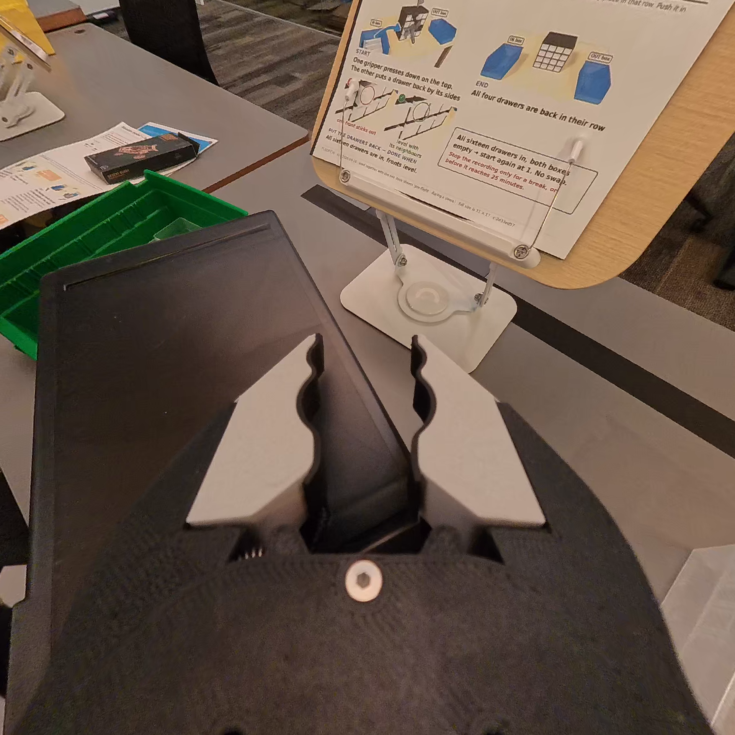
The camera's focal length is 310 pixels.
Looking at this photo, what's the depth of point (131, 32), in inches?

46.2 inches.

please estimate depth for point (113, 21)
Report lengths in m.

3.275 meters.

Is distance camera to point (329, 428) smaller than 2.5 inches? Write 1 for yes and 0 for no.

0

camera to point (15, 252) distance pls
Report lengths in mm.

386 millimeters.

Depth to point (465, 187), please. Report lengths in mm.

281 millimeters.

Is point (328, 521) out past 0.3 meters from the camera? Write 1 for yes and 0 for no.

0

